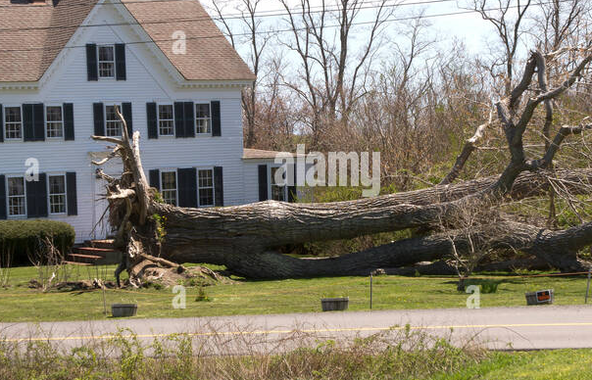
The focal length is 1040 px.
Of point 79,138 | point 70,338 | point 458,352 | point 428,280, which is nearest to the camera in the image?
point 458,352

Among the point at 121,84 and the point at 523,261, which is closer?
the point at 523,261

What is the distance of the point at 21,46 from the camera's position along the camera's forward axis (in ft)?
126

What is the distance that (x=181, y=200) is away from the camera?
40.1 metres

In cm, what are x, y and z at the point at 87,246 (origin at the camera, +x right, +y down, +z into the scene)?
(-720, 196, 3604)

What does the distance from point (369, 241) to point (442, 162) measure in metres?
4.85

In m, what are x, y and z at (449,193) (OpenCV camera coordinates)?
(3.99, 0.09, 26.84)

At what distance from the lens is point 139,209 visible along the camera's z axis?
26.8 metres

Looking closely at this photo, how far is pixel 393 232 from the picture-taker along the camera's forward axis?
94.4 feet

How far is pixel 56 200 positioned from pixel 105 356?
24457 mm

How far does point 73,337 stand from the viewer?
1700 centimetres

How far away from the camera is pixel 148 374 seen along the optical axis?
524 inches

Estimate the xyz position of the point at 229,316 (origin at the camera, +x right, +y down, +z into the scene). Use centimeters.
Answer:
(-125, 240, 1955)

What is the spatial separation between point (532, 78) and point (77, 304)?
12.3 metres

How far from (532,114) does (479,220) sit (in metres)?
2.91

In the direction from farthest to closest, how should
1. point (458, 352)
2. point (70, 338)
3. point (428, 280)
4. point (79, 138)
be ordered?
point (79, 138) → point (428, 280) → point (70, 338) → point (458, 352)

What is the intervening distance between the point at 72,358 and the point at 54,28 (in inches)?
1099

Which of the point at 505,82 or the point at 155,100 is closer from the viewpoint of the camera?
the point at 505,82

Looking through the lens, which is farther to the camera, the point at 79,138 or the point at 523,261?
the point at 79,138

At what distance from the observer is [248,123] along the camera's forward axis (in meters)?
58.9

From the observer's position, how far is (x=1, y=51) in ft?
124

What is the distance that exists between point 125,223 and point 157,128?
1380 centimetres

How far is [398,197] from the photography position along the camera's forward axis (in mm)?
27481
